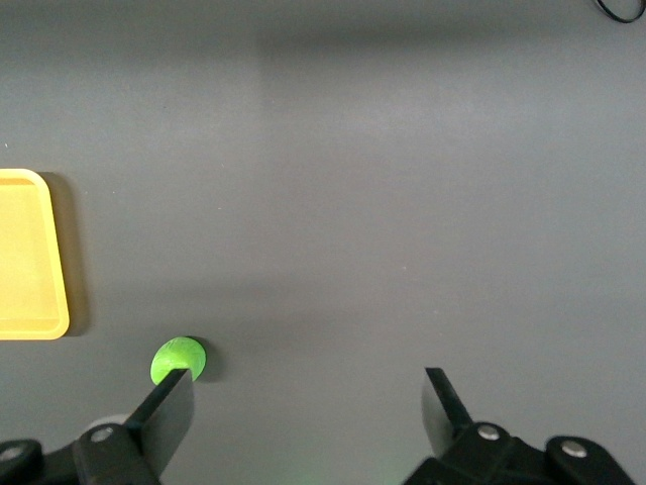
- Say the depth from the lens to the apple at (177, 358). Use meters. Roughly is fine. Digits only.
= 0.58
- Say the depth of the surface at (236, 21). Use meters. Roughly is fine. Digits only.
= 0.54
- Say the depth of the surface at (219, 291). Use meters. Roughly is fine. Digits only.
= 0.61
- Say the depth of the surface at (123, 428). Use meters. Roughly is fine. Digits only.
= 0.11
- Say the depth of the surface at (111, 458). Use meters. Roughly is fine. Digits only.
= 0.09
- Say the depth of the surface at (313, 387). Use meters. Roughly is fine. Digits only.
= 0.64
